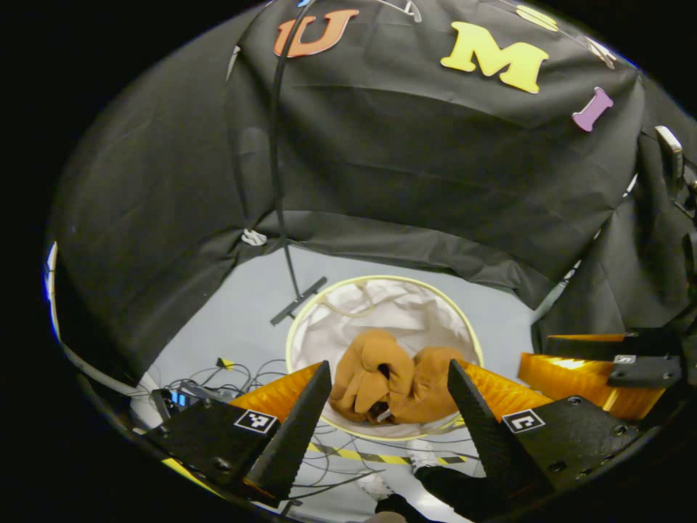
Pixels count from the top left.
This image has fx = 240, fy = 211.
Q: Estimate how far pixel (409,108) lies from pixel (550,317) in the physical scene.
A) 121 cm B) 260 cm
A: A
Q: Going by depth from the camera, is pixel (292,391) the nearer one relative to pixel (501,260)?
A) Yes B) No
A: A
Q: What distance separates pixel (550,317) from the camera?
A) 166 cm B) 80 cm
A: B
